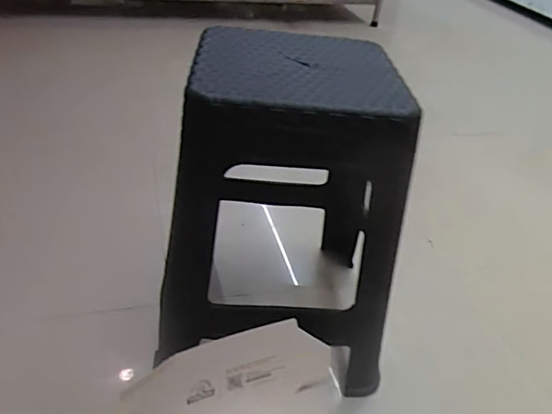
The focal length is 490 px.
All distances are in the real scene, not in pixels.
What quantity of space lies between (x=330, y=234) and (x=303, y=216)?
0.247 ft

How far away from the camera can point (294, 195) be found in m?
0.993

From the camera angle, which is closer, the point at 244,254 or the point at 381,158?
the point at 381,158

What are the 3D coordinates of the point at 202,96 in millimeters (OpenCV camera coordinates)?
(-84, -127, 563)

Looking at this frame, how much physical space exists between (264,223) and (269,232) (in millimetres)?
24

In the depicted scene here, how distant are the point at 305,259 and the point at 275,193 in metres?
0.205

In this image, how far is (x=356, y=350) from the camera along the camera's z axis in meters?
0.755

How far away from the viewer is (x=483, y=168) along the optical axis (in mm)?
1716

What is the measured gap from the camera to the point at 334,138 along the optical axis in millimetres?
588

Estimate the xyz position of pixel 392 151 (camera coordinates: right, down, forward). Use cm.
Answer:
(14.0, -6.6, 59.0)

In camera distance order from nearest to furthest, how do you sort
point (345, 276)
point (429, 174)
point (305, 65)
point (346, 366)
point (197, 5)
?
point (305, 65)
point (346, 366)
point (345, 276)
point (429, 174)
point (197, 5)

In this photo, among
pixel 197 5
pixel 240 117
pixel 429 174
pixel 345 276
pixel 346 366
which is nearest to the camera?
pixel 240 117

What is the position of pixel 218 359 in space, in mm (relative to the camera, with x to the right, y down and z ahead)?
(-72, 191, 611)

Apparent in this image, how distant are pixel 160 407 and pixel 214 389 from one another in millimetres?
71

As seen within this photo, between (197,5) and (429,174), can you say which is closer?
(429,174)

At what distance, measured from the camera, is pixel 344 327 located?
710 mm

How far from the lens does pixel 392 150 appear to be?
589mm

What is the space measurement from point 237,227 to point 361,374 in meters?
0.446

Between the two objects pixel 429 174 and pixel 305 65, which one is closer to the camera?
pixel 305 65

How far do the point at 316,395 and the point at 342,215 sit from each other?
407 millimetres

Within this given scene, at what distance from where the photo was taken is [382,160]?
600 mm

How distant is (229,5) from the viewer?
250.5 cm

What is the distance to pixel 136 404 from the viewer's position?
570 mm
